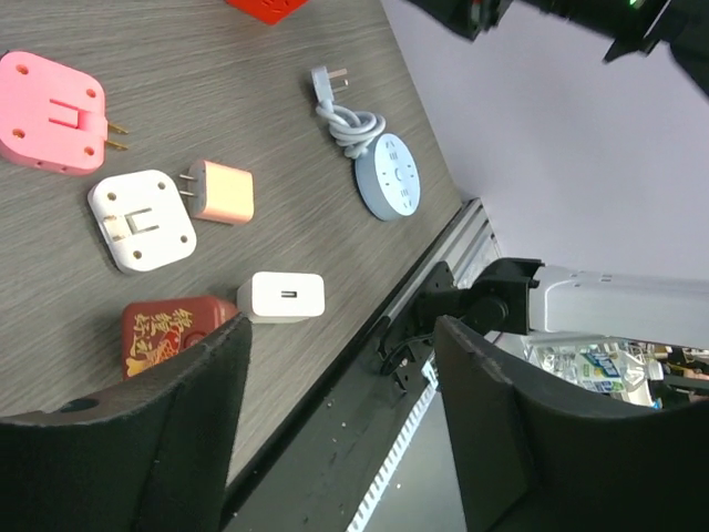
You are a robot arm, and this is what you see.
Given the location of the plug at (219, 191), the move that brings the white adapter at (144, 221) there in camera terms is 3.9 centimetres right, 2.7 centimetres up and 3.8 centimetres forward.
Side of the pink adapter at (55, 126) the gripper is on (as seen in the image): right
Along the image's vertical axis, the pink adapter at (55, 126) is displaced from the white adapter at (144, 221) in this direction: up.
